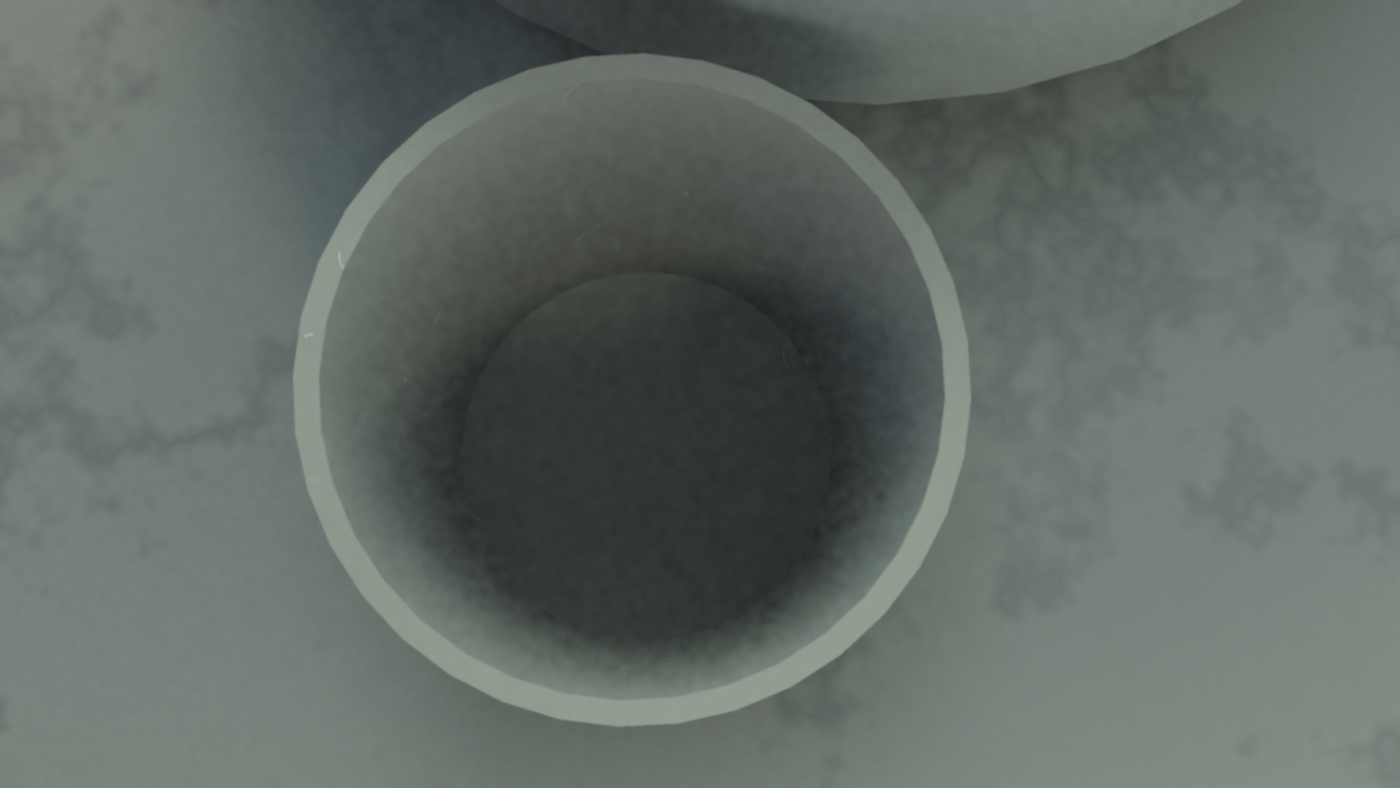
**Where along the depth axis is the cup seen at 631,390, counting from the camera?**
0.571 m

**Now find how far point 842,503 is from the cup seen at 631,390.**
0.035 m

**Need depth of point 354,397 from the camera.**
0.514 m

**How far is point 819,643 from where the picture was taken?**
0.494 m

